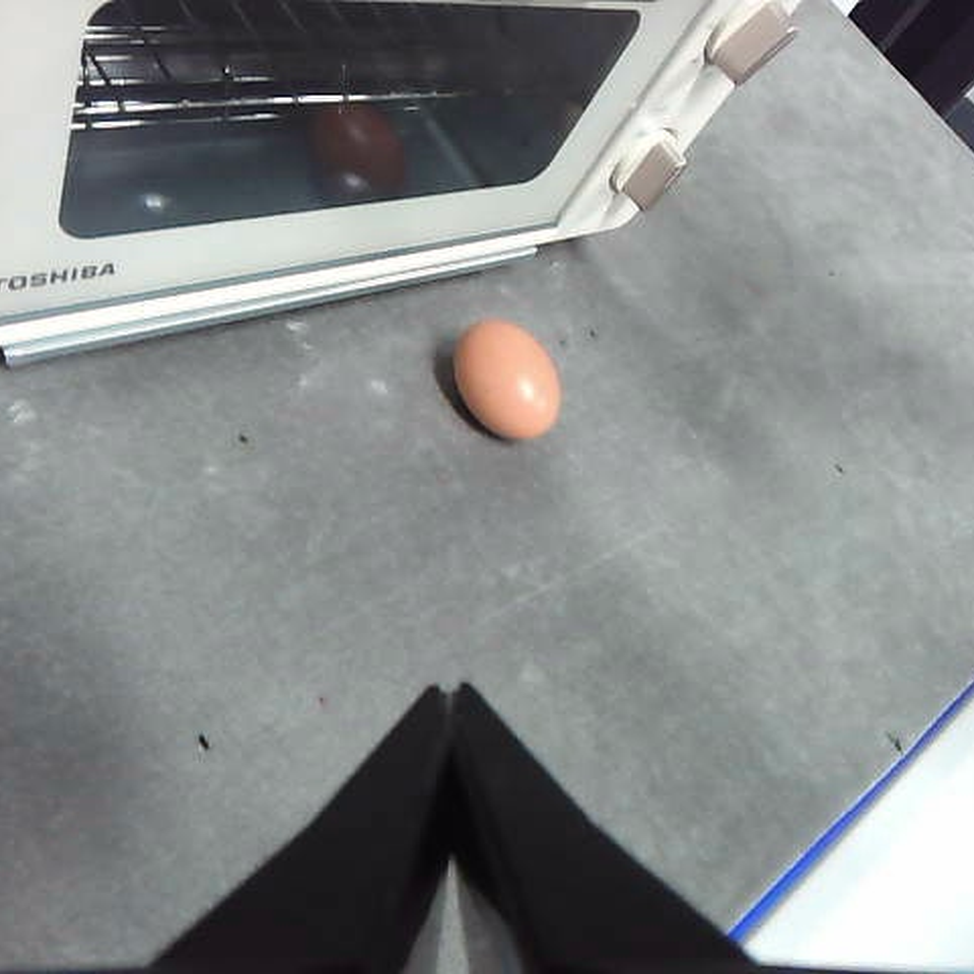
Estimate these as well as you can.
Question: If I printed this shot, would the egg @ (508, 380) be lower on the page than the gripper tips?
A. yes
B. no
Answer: B

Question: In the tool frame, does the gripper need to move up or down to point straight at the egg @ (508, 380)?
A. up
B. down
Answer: B

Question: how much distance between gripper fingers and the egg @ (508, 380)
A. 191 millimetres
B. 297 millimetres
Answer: B

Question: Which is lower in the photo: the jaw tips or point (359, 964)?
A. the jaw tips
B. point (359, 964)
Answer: B

